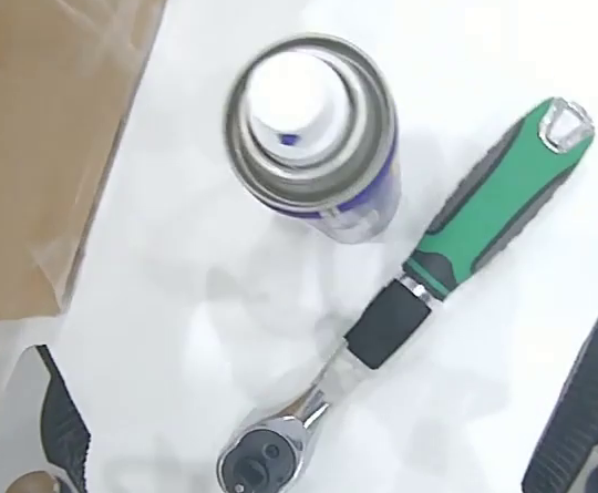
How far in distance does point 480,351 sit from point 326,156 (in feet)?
0.42

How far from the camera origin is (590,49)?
0.21m

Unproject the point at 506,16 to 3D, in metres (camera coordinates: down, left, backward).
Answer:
(-0.092, -0.083, -0.217)

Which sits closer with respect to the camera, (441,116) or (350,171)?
(350,171)

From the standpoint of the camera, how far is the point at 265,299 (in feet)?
0.76

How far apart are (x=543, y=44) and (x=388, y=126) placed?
0.12 metres

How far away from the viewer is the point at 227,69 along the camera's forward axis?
240 millimetres

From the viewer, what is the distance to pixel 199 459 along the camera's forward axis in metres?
0.23

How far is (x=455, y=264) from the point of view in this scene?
7.51 inches

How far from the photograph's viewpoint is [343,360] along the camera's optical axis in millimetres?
216

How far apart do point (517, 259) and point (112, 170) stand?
18.0 cm

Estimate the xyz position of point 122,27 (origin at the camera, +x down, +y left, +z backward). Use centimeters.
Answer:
(-8.5, 7.2, -22.7)

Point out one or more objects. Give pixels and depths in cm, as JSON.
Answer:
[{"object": "spray can", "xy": [315, 144], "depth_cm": 12.2}, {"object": "green-handled ratchet wrench", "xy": [414, 295], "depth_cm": 19.9}]

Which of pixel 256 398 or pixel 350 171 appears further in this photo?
pixel 256 398

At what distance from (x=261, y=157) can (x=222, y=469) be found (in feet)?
0.43

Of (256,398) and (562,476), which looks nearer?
(562,476)

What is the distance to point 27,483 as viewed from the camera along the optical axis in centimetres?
8.2

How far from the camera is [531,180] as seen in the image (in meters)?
0.19
